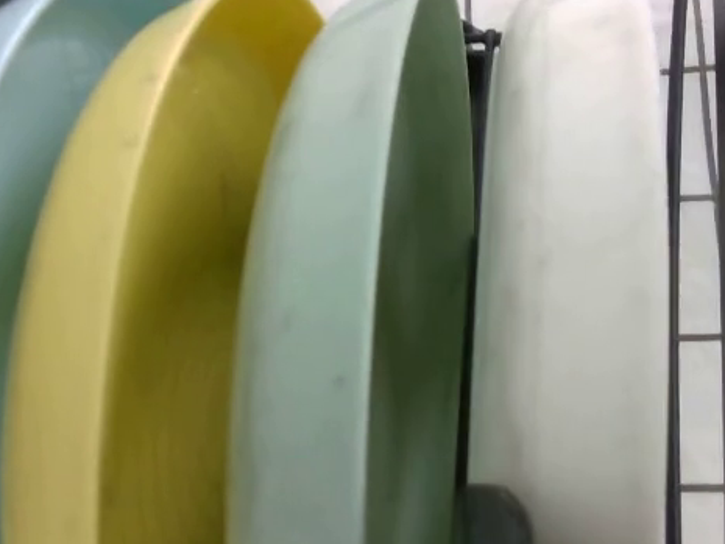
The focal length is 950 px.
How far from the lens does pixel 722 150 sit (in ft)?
1.151

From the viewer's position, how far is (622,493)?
11.0cm

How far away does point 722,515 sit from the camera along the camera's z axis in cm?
30.4

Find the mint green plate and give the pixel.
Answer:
(350,356)

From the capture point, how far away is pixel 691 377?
32.4 cm

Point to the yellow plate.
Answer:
[131,356]
